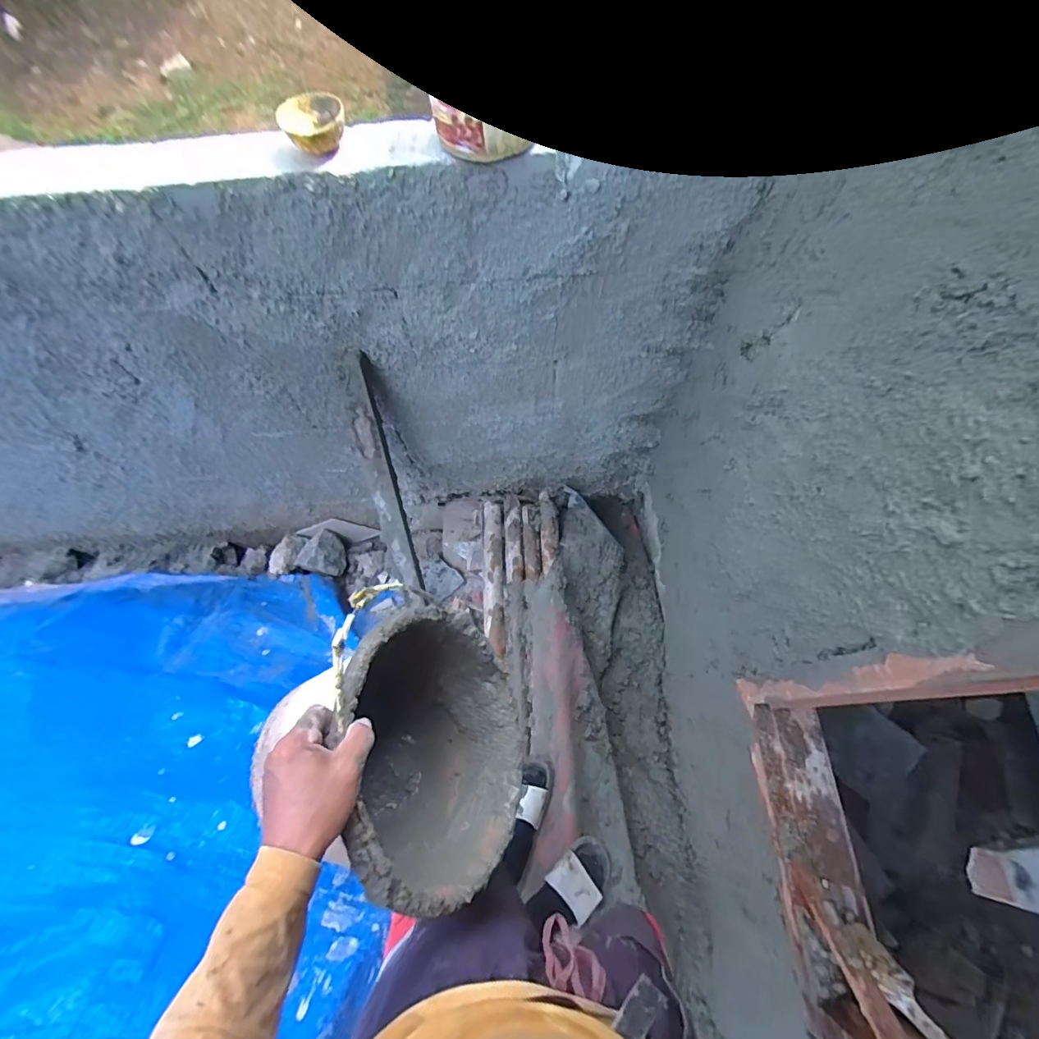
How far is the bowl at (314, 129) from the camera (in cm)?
66.7
